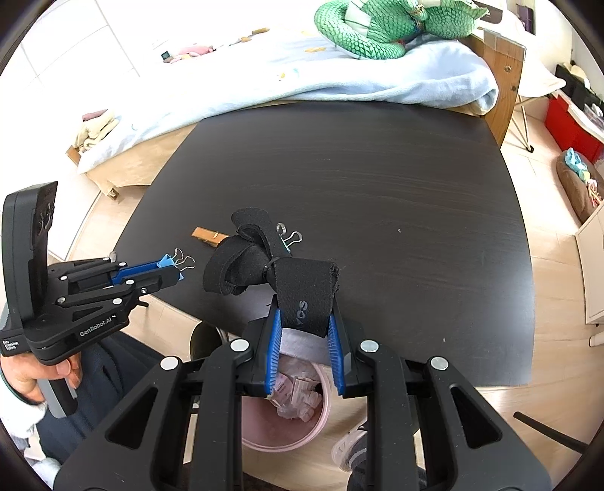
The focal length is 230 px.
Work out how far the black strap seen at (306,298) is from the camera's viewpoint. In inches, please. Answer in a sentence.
Seen from the camera, the black strap seen at (306,298) lies at a depth of 4.3 in.
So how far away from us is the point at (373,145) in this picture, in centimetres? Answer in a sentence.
The point at (373,145) lies at roughly 26.9 cm from the camera.
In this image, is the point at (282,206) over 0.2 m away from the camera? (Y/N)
Y
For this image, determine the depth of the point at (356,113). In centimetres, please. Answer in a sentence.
The estimated depth of the point at (356,113) from the camera is 31.6 cm.
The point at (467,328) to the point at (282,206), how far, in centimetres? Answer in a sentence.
A straight line from the point at (467,328) to the point at (282,206) would be 22.1 cm long.
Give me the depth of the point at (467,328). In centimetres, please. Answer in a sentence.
Measured from the camera, the point at (467,328) is 14.6 cm away.
